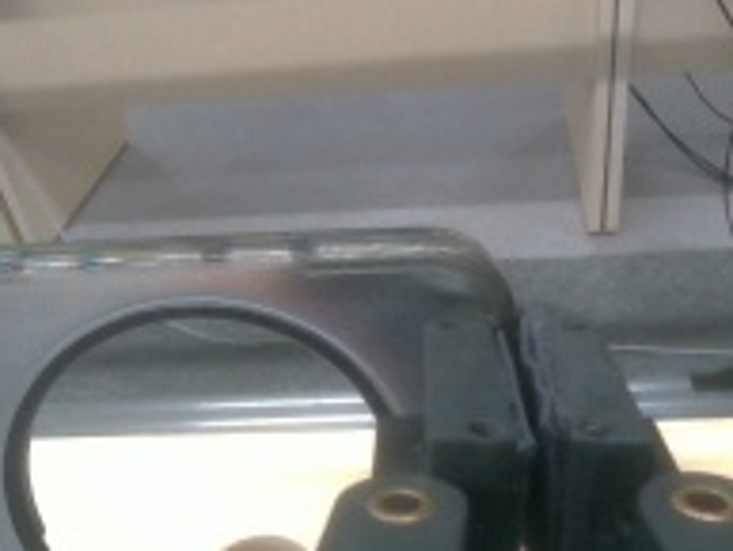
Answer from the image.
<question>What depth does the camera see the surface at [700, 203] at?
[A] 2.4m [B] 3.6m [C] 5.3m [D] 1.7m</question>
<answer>D</answer>
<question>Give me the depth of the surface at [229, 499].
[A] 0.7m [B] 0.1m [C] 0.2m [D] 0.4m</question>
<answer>D</answer>
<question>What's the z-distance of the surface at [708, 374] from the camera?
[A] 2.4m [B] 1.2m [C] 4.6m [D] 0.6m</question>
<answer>B</answer>
